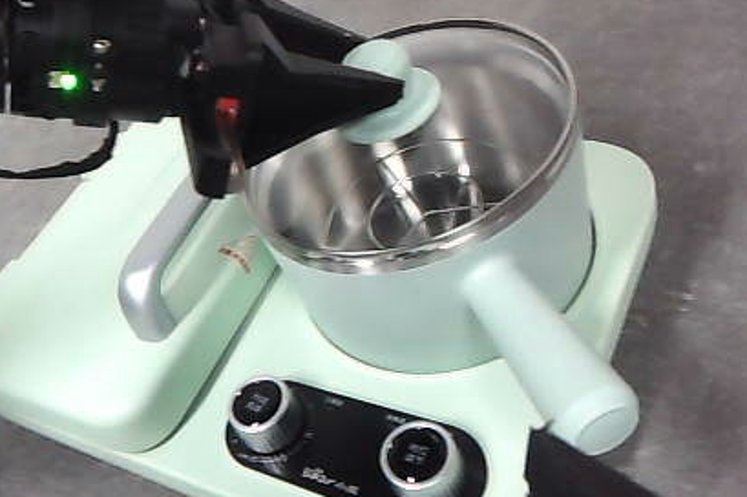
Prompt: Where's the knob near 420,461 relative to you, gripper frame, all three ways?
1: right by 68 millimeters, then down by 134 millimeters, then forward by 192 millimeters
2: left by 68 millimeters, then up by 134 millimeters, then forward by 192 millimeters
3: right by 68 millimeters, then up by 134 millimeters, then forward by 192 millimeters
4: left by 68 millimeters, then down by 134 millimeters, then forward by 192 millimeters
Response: 1

